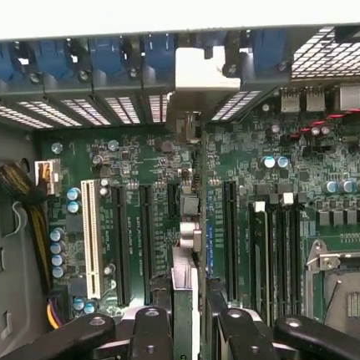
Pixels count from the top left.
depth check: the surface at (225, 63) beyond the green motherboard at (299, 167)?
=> No
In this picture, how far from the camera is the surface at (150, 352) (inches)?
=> 3.2 inches
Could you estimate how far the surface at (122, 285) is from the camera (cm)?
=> 24.0 centimetres
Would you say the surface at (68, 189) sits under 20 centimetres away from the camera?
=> No
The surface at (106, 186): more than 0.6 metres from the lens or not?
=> No
